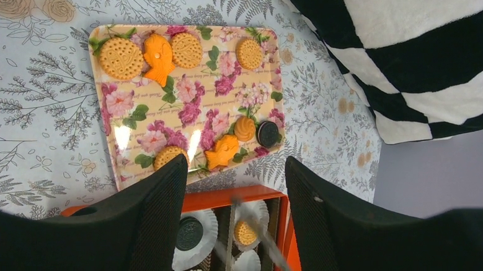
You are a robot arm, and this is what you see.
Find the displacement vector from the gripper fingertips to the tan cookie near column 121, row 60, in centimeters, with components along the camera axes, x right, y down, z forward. (-13.6, -9.5, 15.9)
